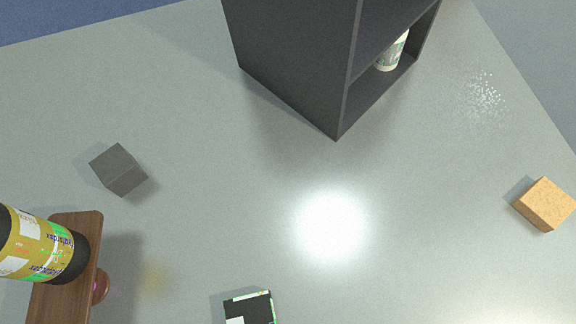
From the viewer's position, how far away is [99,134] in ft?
2.229

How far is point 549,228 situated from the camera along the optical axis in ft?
1.798

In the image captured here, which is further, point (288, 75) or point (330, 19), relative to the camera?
point (288, 75)

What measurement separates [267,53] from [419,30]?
276 mm

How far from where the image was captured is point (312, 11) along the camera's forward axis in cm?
42.7

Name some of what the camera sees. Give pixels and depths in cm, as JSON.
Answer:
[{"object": "box", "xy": [545, 204], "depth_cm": 55.6}, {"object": "cube", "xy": [118, 170], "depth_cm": 58.3}]

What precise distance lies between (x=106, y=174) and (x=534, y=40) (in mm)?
982

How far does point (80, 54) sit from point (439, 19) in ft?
2.469

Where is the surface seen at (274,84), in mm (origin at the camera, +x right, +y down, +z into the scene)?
(-25, -141, 659)

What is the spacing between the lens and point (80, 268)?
494mm

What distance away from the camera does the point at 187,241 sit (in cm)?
58.8

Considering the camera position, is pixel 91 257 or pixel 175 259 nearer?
pixel 91 257

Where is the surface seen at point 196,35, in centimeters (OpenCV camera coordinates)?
(-19.4, -26.8, 76.6)

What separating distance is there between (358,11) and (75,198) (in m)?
0.557

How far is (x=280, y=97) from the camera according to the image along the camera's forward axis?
2.242 ft

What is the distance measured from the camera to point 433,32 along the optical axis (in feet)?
2.412

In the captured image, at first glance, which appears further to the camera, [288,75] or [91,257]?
[288,75]

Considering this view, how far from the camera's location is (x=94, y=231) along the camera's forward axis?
0.525 meters
